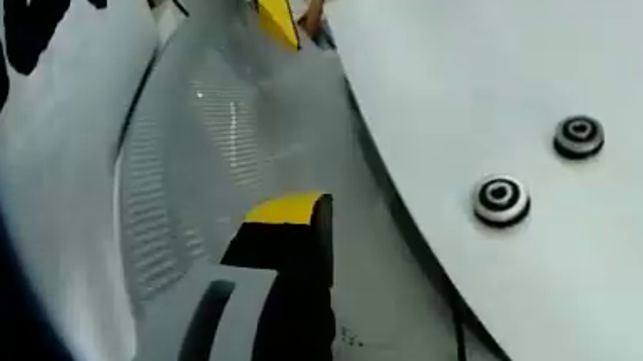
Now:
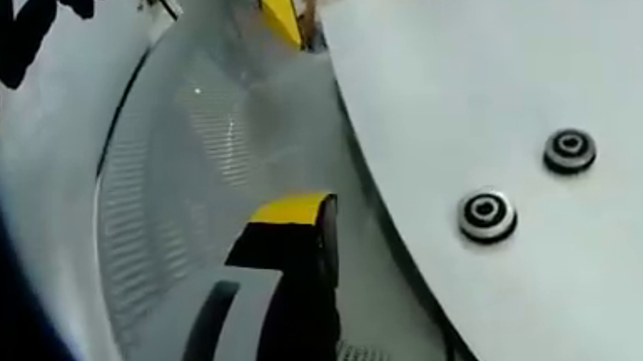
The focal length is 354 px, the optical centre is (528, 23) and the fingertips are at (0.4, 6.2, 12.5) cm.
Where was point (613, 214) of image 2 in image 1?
[622, 198]
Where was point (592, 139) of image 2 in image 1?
[600, 125]
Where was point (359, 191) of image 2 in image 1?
[370, 182]
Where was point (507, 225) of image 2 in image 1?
[521, 209]
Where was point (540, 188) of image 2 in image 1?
[550, 173]
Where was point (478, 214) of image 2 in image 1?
[492, 198]
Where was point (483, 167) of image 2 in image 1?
[491, 159]
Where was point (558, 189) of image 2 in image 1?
[568, 174]
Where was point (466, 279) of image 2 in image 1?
[481, 263]
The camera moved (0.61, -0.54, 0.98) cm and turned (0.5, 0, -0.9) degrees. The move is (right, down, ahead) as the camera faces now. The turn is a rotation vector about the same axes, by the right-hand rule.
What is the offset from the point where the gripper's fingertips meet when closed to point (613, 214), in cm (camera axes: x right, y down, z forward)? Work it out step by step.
In image 1: (622, 198)
Lens distortion: too large to triangulate
Depth ~ 23.6 cm
Right of the camera ~ 6.5 cm
Down from the camera ~ 14.6 cm
Offset = (right, down, depth) - fingertips = (6.5, 14.6, 23.6) - (0.4, 6.2, 12.5) = (6.1, 8.4, 11.1) cm
Would the fingertips close on that exact spot? no
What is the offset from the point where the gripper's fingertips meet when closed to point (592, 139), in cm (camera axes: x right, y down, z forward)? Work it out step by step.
In image 1: (600, 125)
Lens distortion: small
Without the rotation = (600, 125) rotated by (-0.5, 0, 0.9) degrees = (599, 129)
Parallax in y = 129 - 139 = -10 px
Pixels from centre = 129 - 23 = 106 px
Depth = (focal length * move down - pixels from centre * move ahead) / parallax = (354 * (-0.54) - 106 * 0.98) / (-10) = (-191.16 - 103.88) / (-10) = -295.04 / (-10) = 29.5 cm
Right of the camera ~ 5.6 cm
Down from the camera ~ 10.2 cm
Offset = (right, down, depth) - fingertips = (5.6, 10.2, 29.5) - (0.4, 6.2, 12.5) = (5.2, 4.0, 17.0) cm
Would the fingertips close on that exact spot? no
